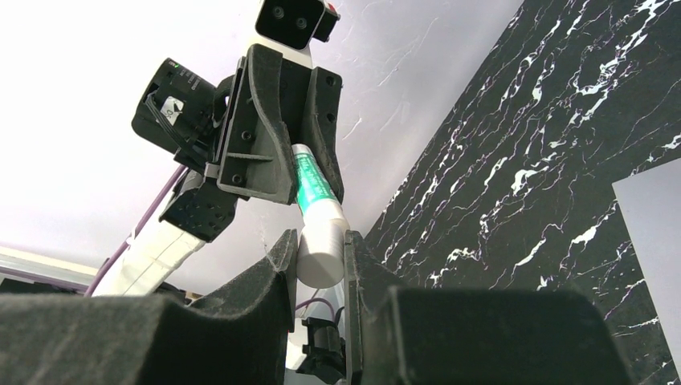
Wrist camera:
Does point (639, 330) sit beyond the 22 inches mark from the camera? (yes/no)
no
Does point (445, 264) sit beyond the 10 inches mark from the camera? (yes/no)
yes
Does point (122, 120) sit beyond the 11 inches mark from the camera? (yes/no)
yes
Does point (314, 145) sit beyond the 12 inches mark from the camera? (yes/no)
no
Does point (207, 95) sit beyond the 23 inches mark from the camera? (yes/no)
no
